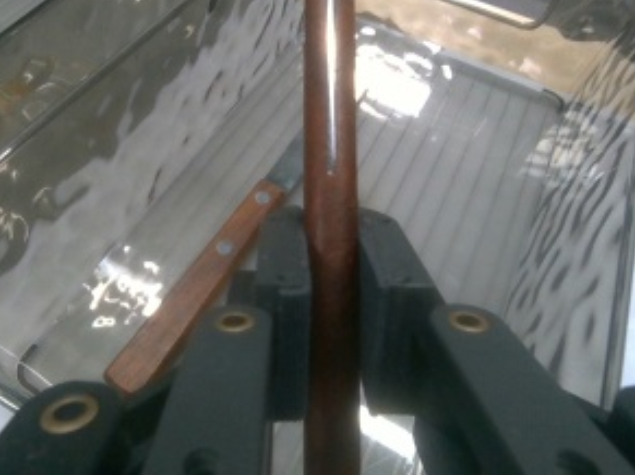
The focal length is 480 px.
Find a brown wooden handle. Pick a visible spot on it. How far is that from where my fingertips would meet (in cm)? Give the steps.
Where the fingertips would meet: at (320, 250), depth: about 11.2 cm
Brown wooden handle: at (147, 356), depth: about 16.6 cm
Ahead = object depth - fingertip depth = 16.6 - 11.2 = 5.4 cm
Right of the fingertips: about -5.6 cm
Down from the fingertips: about 4.1 cm
Total distance = sqrt(ahead^2 + right^2 + down^2) = sqrt(5.4^2 + (-5.6)^2 + 4.1^2) = 8.8 cm
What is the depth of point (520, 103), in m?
0.255
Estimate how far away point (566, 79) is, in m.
0.249
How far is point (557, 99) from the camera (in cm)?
25.6
